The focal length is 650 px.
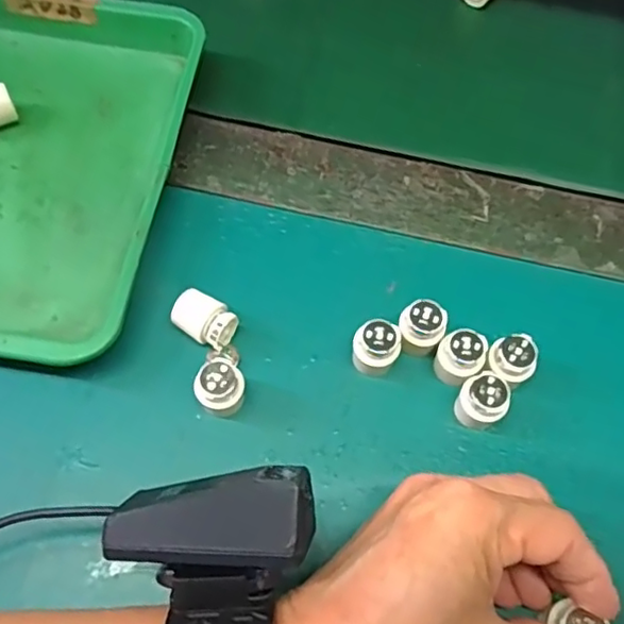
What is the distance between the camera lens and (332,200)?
351 mm

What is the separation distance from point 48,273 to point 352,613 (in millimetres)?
219

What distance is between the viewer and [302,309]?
32.6cm

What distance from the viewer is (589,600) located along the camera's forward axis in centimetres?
23.4

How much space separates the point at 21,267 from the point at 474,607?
25.8 centimetres

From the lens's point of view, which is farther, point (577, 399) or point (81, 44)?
point (81, 44)

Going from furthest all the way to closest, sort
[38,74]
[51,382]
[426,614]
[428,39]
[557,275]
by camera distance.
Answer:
[428,39] > [38,74] > [557,275] > [51,382] > [426,614]

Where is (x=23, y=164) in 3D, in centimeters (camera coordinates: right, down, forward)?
(-15.2, -7.8, 34.8)

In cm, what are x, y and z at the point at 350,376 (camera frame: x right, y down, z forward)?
(1.8, 3.1, 30.8)

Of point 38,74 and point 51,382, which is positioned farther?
point 38,74

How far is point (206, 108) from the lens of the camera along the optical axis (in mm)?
380

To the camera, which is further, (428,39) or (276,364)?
(428,39)

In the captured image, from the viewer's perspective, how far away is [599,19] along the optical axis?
1.466ft

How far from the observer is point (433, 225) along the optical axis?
1.135 ft

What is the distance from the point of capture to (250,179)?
0.355 meters

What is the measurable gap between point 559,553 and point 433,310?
11.7 cm

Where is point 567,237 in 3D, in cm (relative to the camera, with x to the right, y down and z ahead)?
(13.6, -4.0, 34.7)

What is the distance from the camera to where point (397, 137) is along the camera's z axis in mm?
397

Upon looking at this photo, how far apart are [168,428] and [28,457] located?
62 mm

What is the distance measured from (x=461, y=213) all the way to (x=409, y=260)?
42 millimetres

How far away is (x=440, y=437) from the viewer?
29.6 centimetres

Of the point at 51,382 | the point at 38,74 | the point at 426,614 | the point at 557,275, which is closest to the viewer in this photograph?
the point at 426,614

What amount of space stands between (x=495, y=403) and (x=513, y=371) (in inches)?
0.76
